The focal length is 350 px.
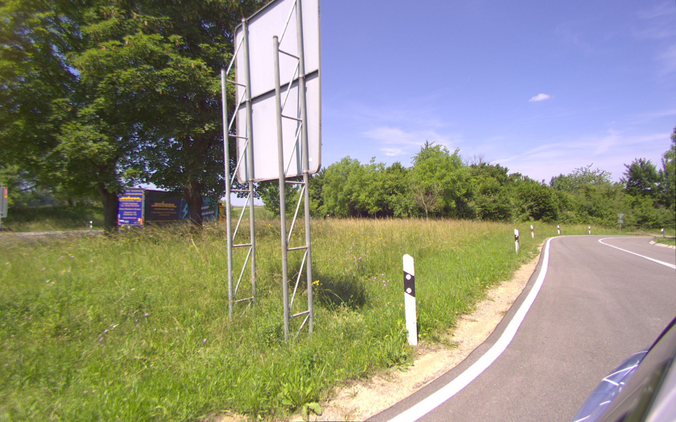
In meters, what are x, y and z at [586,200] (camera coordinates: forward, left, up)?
(55.18, -39.92, 0.99)

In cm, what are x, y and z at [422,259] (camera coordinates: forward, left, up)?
(1090, -277, -158)

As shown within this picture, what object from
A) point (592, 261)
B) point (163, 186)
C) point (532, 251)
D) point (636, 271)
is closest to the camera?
point (636, 271)

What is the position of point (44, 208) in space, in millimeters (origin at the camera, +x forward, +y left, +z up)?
(46226, 38224, -112)

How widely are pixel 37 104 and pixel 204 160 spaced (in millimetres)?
6383

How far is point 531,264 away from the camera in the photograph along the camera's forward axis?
11322mm

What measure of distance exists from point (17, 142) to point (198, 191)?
598cm

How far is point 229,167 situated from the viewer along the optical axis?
17.1ft

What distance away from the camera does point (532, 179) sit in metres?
50.2

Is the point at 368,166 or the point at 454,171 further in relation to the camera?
the point at 368,166

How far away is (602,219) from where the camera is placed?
53735 mm

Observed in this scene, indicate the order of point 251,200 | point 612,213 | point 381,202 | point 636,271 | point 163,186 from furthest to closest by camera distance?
point 612,213 → point 381,202 → point 163,186 → point 636,271 → point 251,200

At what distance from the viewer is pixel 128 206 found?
29043mm

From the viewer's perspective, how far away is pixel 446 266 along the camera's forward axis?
1055 cm

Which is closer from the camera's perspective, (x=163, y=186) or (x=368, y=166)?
(x=163, y=186)

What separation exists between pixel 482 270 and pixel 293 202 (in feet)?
130

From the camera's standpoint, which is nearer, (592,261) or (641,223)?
(592,261)

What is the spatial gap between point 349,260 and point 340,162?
44766 millimetres

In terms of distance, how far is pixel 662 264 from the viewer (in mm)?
11181

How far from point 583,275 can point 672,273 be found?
284 centimetres

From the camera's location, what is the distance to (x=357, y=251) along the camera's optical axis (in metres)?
8.28

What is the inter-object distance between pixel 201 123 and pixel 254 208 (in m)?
7.12

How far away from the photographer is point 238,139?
5829 mm
